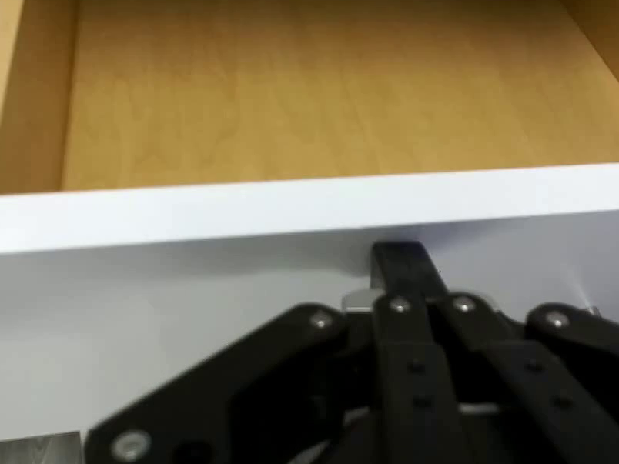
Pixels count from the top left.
Measured from the camera, the drawer at pixel 166,211 is 142 millimetres away.
From where the picture was taken, the point at 22,38 is about 221 millimetres away.
From the camera's viewpoint, the farther of the point at 349,302 and the point at 24,65 is the point at 24,65.
From the look of it, the point at 58,443 is 844 millimetres from the camera.
The vector from the drawer at pixel 166,211 to the point at 349,302 has a length of 51 millimetres.
The distance between the lens and the point at 184,397 is 96 millimetres.
The photo places the point at 569,455 at a depth of 77 millimetres.
The photo places the point at 48,75 at a depth of 259 millimetres.
